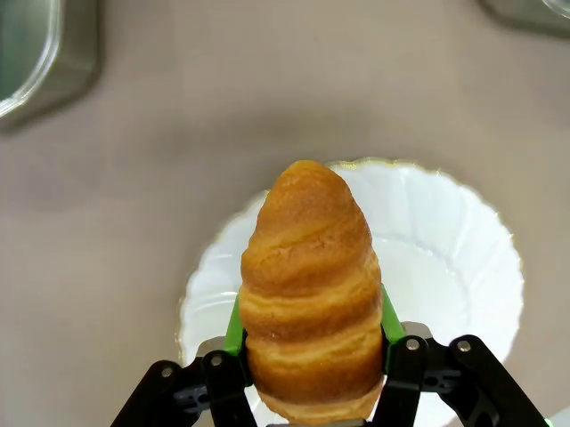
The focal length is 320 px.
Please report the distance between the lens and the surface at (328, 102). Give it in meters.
Roughly 0.157 m
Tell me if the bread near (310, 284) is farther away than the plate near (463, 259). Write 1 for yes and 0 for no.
0
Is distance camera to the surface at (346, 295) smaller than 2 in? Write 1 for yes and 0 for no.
0
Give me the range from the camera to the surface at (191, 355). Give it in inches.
Roughly 7.2 in
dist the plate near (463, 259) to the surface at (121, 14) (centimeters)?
Roughly 24.4 cm
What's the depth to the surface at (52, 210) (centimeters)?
Roughly 17.2 cm
